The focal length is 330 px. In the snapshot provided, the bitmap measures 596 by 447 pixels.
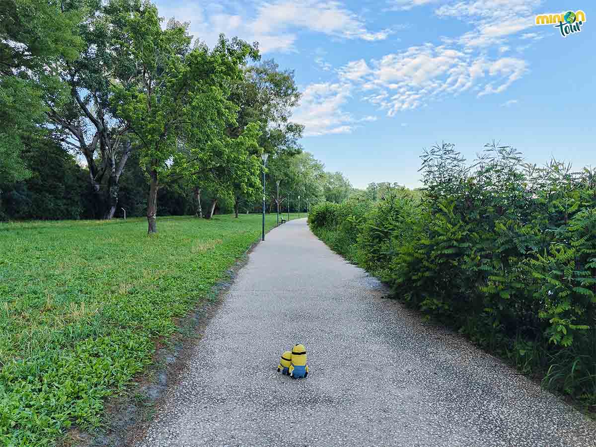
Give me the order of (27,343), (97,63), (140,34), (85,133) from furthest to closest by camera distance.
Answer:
(85,133)
(97,63)
(140,34)
(27,343)

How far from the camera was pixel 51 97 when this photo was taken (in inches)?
687

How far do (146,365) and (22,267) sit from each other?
572cm

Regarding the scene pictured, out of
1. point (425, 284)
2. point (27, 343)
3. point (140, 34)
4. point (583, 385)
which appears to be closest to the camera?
point (583, 385)

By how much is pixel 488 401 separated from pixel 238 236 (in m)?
13.6

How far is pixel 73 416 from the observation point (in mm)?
2143

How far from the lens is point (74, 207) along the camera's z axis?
31219 mm

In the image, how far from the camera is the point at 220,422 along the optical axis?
224cm

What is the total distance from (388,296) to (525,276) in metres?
2.62

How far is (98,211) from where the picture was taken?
30.1m

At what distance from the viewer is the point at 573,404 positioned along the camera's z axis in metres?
2.49

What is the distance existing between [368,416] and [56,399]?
218 cm

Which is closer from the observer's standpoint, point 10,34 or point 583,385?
point 583,385

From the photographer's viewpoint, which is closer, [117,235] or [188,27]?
[117,235]

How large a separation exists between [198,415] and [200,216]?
1199 inches

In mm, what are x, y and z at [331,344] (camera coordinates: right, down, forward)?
(370, 1336, 3619)

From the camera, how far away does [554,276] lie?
2588 mm

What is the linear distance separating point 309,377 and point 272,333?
1.14 m

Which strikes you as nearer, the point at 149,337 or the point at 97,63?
the point at 149,337

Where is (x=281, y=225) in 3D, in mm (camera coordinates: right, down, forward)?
(-1458, 196, 28719)

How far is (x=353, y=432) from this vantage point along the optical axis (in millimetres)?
2150

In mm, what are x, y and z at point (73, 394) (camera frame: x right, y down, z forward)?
(-1618, 1235, 2365)

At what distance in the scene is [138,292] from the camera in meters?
5.12
